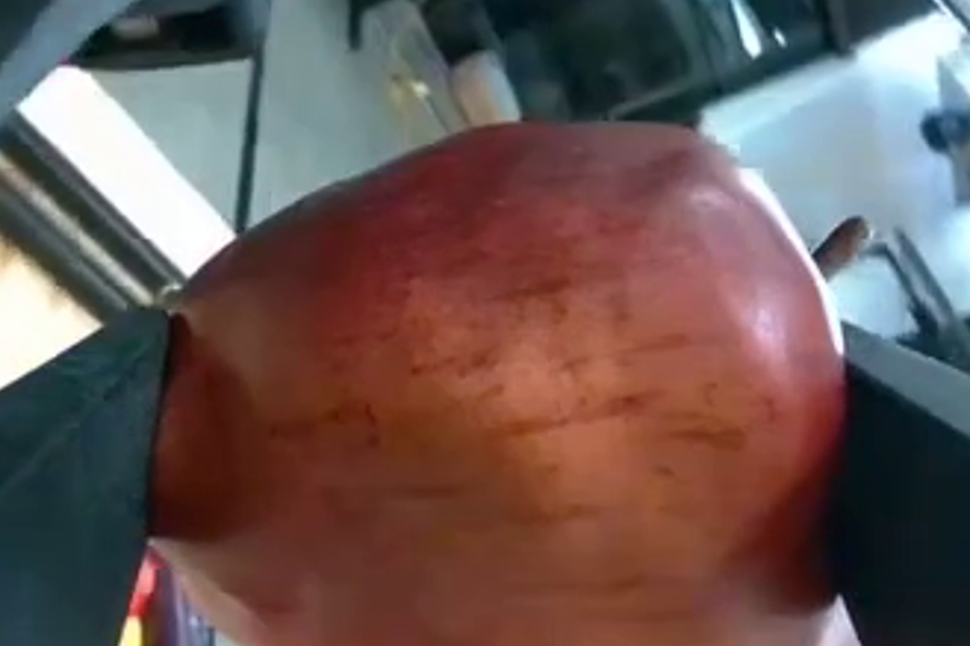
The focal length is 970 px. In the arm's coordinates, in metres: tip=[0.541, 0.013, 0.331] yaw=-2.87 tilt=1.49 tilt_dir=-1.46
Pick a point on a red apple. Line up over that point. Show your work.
Red apple: at (496, 411)
Spot straight below the gripper: left of the image
Error right in the image ≈ -0.011 m, ignoring height (the point only appears right of the landing spot because of the viewpoint)
Error up in the image ≈ -0.021 m
Image right, in the arm's axes = (cos(yaw), sin(yaw)) = (cos(-2.87), sin(-2.87)) = (-0.963, -0.268)
Image up, in the arm's axes = (-sin(yaw), cos(yaw)) = (0.268, -0.963)
Move = error right × image right + error up × image up = -0.011 × (-0.963, -0.268) + (-0.021) × (0.268, -0.963) = (0.005, 0.023) m
New position = tip + move = (0.541, 0.013) + (0.005, 0.023) = (0.546, 0.036) m
Length of the move = √(0.005² + 0.023²) = 0.024 m
Lined up before the move (within 0.02 m)? 0.024 ≥ 0.02, so no
